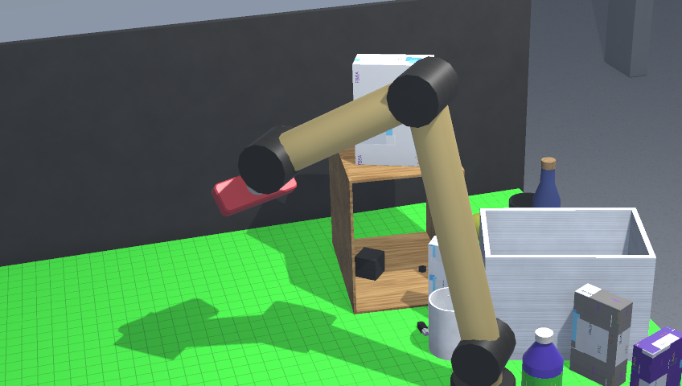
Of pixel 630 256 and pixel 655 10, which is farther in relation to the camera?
pixel 655 10

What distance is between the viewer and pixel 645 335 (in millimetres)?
1973

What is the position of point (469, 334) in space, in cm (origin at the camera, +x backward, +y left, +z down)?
(-184.0, -22.0, 24.3)

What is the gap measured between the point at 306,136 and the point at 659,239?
2325 mm

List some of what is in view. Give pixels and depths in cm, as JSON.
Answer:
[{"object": "box", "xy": [600, 335], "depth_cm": 189.8}, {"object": "bottle", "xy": [542, 361], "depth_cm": 178.0}]

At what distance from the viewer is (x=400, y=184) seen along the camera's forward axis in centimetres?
259.9

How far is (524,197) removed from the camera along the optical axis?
2.463 metres

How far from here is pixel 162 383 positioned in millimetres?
1989

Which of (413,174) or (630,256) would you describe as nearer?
(630,256)

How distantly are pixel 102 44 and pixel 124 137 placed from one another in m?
0.217

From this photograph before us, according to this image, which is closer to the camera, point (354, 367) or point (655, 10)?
point (354, 367)

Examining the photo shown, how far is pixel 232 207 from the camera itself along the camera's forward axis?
1871mm

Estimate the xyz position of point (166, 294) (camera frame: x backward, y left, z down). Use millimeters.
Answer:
(-2280, 371, 216)

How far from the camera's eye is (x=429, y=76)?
167.7 cm

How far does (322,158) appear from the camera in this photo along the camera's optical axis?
1773mm

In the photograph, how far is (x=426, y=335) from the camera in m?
2.095

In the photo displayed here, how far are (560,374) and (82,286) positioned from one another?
1.070 meters

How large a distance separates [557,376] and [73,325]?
38.83 inches
